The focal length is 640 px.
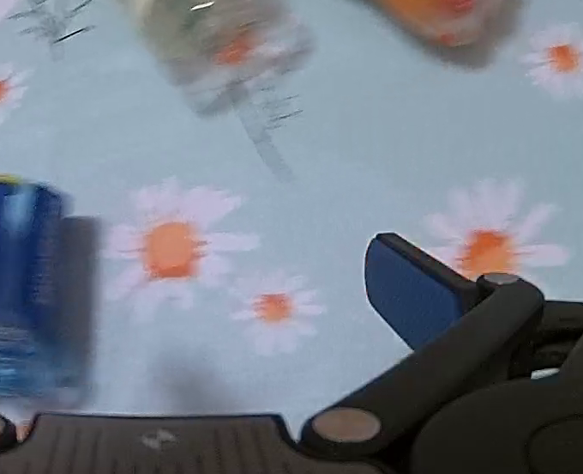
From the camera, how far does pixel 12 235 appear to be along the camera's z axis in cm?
22.2

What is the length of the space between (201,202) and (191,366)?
71 mm

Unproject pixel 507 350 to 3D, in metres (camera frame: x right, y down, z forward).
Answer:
(0.030, 0.016, 0.083)

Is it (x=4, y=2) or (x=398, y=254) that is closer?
(x=398, y=254)

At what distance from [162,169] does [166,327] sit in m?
0.07

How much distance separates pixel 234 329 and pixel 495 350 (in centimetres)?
18.9

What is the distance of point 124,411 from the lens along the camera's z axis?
0.842 feet

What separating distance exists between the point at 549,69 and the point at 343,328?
14.8cm

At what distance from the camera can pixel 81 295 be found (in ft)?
0.89

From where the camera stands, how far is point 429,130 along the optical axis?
27.3cm

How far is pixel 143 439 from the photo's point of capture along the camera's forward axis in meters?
0.06

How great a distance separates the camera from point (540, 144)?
0.875 feet

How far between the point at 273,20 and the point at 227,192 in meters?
0.09

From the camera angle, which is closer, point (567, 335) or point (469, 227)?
point (567, 335)

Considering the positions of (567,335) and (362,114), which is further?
(362,114)

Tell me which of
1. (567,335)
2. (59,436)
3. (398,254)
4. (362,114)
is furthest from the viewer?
(362,114)

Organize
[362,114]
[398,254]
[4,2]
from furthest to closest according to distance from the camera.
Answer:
[4,2]
[362,114]
[398,254]

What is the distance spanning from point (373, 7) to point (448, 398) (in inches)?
9.93

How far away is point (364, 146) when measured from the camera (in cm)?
27.5

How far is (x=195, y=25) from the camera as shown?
25.0cm

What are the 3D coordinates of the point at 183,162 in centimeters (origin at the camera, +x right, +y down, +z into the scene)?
(-4.8, -3.3, 28.1)

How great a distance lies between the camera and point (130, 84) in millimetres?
292

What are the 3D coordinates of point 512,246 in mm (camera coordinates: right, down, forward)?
(93, 7, 258)
